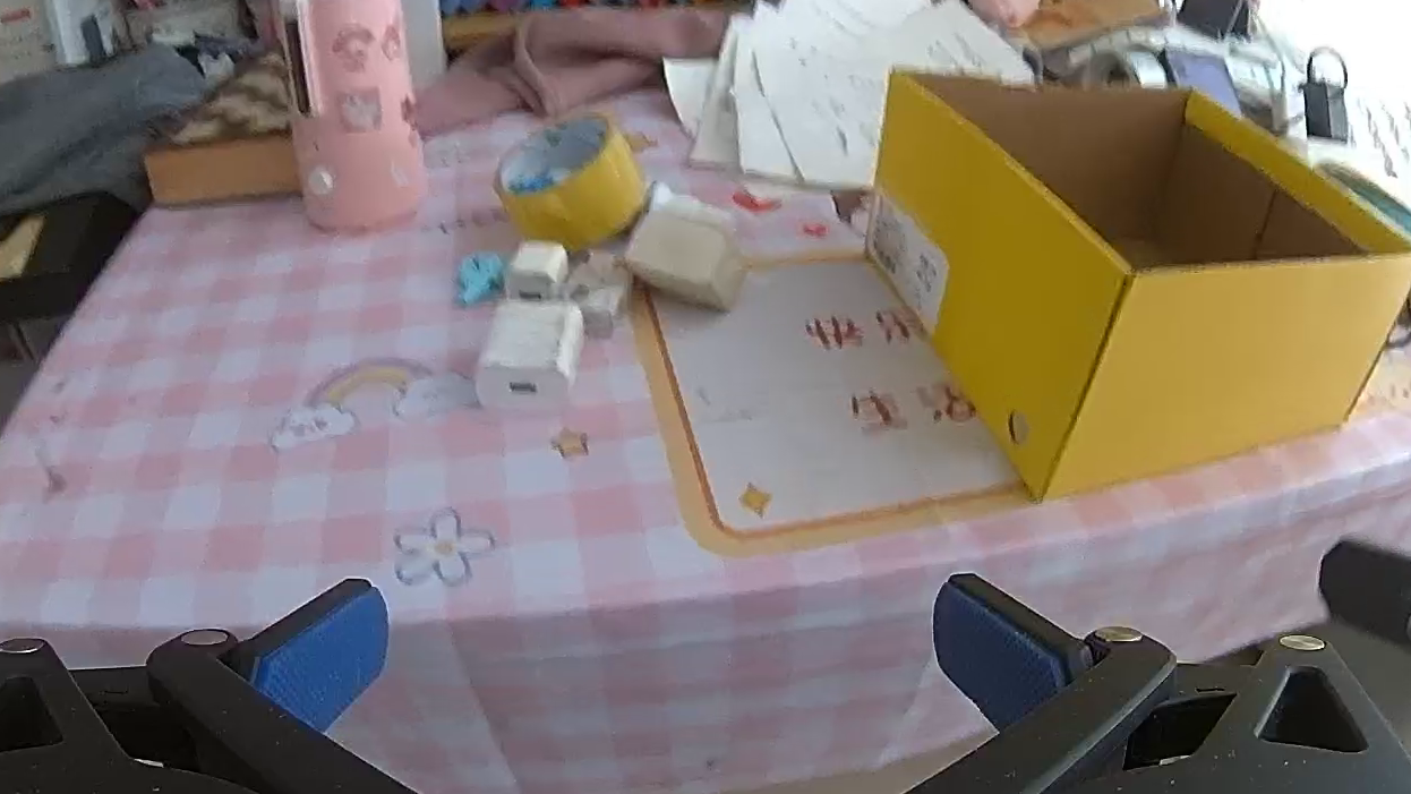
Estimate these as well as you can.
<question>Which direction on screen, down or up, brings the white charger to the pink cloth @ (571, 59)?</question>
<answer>Up.</answer>
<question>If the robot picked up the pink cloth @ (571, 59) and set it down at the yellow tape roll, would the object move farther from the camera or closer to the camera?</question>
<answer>Closer.</answer>
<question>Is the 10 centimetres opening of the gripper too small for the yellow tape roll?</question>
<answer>No.</answer>
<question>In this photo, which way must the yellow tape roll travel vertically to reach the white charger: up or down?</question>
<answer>Down.</answer>
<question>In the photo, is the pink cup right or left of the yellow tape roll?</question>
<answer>Left.</answer>
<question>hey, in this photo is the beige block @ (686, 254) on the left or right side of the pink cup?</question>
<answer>Right.</answer>
